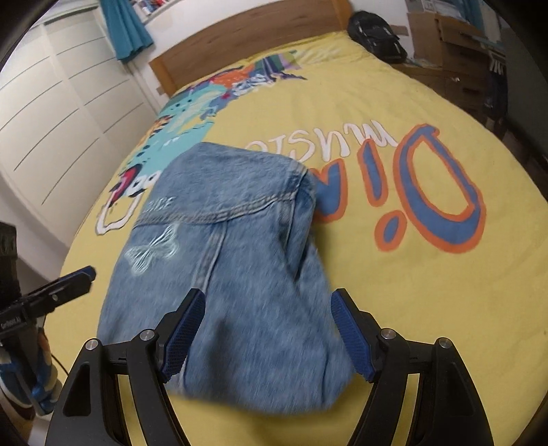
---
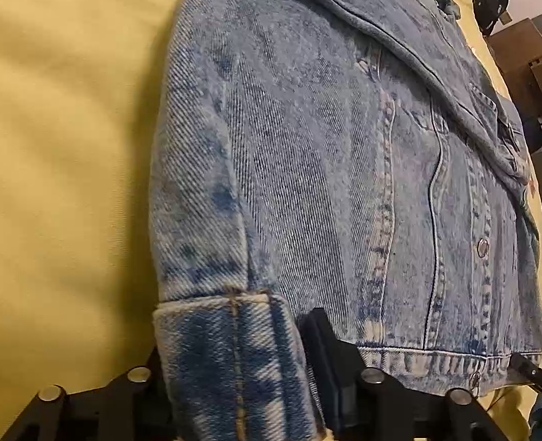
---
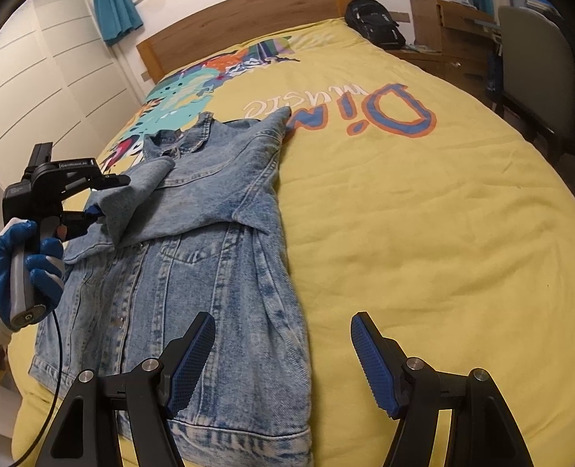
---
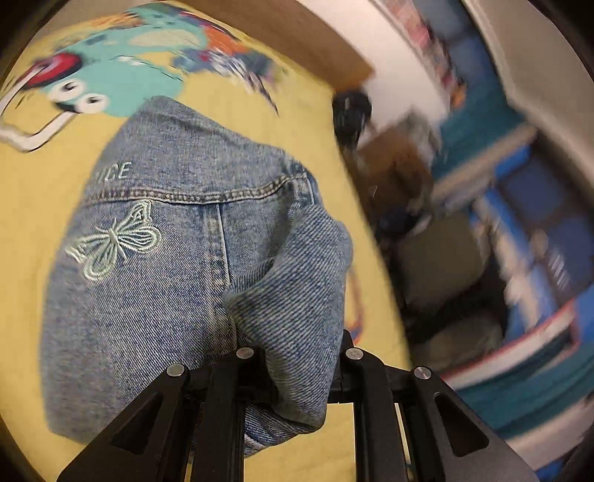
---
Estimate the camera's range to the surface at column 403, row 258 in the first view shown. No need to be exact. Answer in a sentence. In camera coordinates, the surface at column 403, row 258 in the first view shown has a depth of 17 cm.
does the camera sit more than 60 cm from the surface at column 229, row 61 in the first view Yes
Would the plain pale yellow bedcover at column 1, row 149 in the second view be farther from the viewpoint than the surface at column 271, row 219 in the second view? No
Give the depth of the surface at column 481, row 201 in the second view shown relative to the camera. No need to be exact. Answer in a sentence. The depth of the surface at column 481, row 201 in the second view shown is 25 cm.
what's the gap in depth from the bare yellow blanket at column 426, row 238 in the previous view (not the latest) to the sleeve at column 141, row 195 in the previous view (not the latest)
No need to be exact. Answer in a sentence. With the bare yellow blanket at column 426, row 238 in the previous view (not the latest) set to zero depth, the sleeve at column 141, row 195 in the previous view (not the latest) sits at 11 cm.
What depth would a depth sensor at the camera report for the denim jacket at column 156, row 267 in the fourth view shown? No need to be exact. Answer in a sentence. From where the picture was taken, the denim jacket at column 156, row 267 in the fourth view shown is about 13 cm away.
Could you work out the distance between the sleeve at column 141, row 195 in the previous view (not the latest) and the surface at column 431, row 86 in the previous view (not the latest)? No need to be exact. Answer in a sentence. The 3D distance between the sleeve at column 141, row 195 in the previous view (not the latest) and the surface at column 431, row 86 in the previous view (not the latest) comes to 63 cm.
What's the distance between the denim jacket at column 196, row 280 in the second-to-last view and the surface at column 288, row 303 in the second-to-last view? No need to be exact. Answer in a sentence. The denim jacket at column 196, row 280 in the second-to-last view and the surface at column 288, row 303 in the second-to-last view are 10 cm apart.
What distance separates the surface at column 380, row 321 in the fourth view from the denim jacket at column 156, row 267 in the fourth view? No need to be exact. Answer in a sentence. As the crow flies, the surface at column 380, row 321 in the fourth view to the denim jacket at column 156, row 267 in the fourth view is 50 cm.
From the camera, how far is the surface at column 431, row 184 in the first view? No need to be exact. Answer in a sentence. The distance between the lens and the surface at column 431, row 184 in the first view is 20 cm.
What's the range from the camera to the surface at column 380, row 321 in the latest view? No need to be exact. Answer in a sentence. The surface at column 380, row 321 in the latest view lies at roughly 51 cm from the camera.
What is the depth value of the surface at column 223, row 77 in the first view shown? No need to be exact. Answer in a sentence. Looking through the camera, the surface at column 223, row 77 in the first view shown is about 95 cm away.
